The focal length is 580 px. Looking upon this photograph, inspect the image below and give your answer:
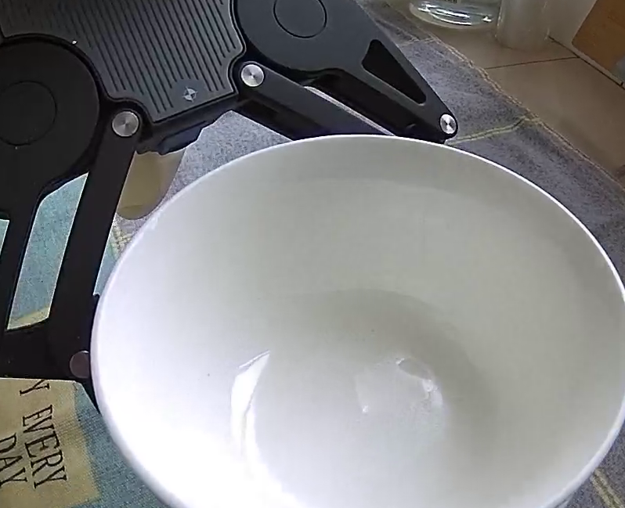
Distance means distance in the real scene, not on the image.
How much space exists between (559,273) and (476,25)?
47.1 centimetres

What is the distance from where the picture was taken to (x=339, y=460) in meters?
0.123

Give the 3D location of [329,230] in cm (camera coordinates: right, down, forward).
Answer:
(0.4, -0.6, 14.3)

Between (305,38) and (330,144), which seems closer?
(330,144)

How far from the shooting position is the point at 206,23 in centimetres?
15.4

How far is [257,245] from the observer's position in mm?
137

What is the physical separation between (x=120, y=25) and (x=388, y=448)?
0.128 m

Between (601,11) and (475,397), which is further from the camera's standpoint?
(601,11)

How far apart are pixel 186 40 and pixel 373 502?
0.419ft

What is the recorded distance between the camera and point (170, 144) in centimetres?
15.5

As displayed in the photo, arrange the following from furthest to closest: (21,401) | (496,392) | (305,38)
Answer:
1. (21,401)
2. (305,38)
3. (496,392)

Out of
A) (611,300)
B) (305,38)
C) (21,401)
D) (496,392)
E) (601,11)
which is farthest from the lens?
(601,11)

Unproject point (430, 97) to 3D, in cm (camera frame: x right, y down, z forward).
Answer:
(3.7, -5.2, 18.5)

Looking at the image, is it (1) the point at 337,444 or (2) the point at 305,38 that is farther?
(2) the point at 305,38

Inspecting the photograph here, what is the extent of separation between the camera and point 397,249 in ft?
0.473

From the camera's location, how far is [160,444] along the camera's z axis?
0.316 ft

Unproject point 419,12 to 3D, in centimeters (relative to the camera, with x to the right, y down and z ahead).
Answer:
(9.8, -24.1, 53.3)

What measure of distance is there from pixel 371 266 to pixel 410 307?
1.4 centimetres

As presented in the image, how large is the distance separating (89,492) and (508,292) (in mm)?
189

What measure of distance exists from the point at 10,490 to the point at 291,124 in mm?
196

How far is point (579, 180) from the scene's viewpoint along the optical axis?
352 mm

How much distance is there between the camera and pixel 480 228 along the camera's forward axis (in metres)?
0.135

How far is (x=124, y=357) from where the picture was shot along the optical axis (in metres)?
0.103
